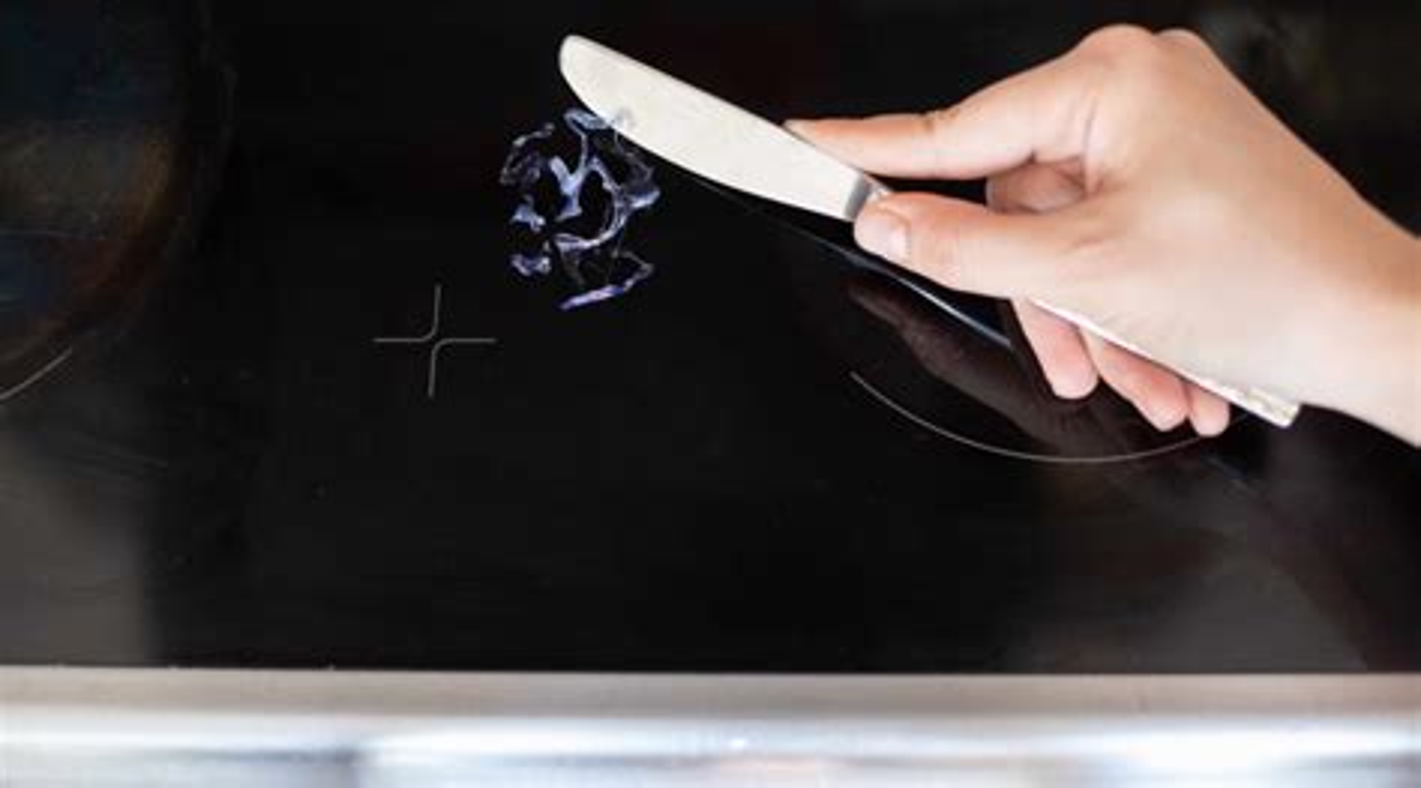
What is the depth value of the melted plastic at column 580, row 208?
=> 672 mm
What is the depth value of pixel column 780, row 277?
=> 664 mm
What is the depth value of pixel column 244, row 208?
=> 677 mm
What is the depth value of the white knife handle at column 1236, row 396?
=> 640 mm
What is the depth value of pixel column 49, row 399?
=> 652 mm
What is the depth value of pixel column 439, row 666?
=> 609 mm
